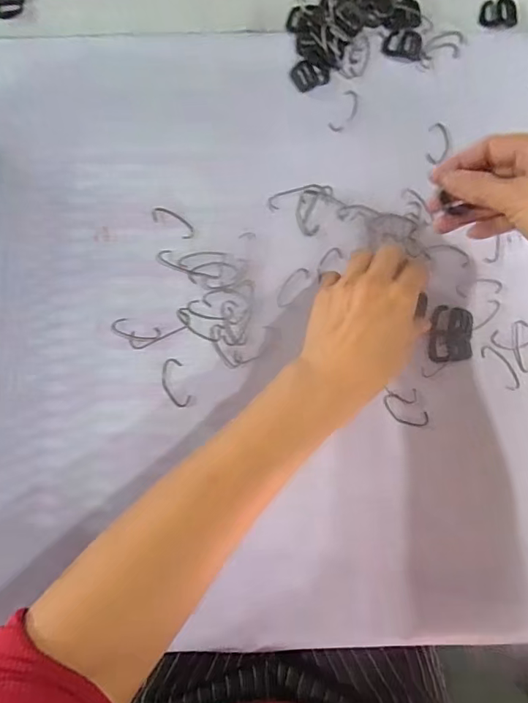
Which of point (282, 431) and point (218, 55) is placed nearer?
point (282, 431)

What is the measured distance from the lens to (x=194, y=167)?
391 millimetres

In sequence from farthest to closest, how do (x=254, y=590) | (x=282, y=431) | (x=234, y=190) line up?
1. (x=234, y=190)
2. (x=254, y=590)
3. (x=282, y=431)

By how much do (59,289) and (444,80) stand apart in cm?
36.3

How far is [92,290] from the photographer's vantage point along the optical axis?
14.77 inches

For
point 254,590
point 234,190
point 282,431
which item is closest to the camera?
point 282,431

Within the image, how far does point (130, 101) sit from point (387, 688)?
52.6cm

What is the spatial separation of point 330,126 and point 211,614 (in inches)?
15.19

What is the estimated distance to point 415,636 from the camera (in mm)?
338

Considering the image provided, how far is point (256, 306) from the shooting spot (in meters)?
0.37

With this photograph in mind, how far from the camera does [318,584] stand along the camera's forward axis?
1.121 feet

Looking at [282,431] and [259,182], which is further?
[259,182]

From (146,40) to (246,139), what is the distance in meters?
0.12

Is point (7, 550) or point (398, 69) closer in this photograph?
point (7, 550)

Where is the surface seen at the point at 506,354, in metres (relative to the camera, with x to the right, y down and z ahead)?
(0.190, 0.002, 0.371)

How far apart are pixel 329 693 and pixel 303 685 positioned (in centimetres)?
2.2

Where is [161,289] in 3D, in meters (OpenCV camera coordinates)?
(-0.080, -0.049, 0.374)

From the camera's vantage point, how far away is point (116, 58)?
399mm

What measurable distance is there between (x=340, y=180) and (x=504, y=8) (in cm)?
21.3

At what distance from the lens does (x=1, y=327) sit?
1.197ft

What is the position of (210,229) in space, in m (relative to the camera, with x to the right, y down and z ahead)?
(-0.043, -0.098, 0.383)

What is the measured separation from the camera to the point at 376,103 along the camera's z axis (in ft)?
1.30

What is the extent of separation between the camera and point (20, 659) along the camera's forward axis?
0.670 ft
